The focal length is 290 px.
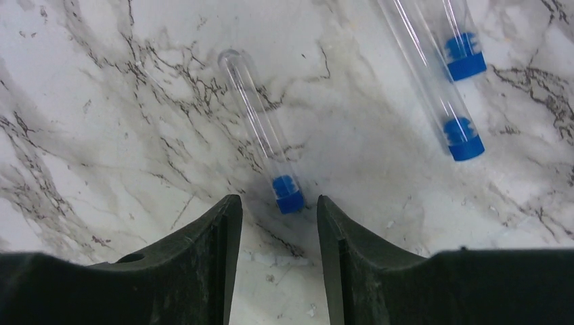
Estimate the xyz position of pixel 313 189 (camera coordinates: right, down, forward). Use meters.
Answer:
(0.013, 0.013, 0.153)

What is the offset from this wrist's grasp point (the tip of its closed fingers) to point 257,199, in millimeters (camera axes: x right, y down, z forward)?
(-12, 0, 11)

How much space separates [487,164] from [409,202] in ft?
0.125

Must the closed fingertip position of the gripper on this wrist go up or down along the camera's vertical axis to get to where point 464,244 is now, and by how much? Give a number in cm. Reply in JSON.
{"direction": "down", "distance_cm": 2.0}

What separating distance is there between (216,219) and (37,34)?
0.530 ft

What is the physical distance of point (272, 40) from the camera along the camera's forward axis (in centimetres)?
14.0

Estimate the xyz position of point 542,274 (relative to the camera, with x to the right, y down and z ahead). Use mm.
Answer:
(28, 12, 32)

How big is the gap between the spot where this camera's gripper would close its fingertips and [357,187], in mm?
41

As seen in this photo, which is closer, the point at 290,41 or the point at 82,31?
the point at 290,41

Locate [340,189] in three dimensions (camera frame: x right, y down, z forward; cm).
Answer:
(2.6, 1.3, 15.0)

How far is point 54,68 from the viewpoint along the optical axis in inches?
6.64

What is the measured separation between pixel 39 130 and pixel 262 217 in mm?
151

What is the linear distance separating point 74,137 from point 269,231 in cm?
13.2

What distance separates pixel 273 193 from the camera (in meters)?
0.156

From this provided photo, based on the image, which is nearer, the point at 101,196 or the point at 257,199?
the point at 257,199

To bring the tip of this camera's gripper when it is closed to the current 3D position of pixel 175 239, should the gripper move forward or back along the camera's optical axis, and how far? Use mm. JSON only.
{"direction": "back", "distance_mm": 61}

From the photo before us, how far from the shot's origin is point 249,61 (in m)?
0.144

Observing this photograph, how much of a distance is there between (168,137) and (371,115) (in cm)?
11.0

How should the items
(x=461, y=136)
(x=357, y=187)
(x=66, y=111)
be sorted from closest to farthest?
1. (x=461, y=136)
2. (x=357, y=187)
3. (x=66, y=111)

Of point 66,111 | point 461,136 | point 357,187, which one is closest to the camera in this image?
point 461,136

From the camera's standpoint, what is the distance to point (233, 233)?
12.4 cm

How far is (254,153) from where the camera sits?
15.5cm

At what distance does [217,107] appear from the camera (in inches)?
6.04

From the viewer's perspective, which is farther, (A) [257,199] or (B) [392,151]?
(A) [257,199]

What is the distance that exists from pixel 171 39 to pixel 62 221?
14.3 centimetres

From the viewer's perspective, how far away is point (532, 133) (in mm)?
126

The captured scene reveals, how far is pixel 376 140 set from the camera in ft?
0.461
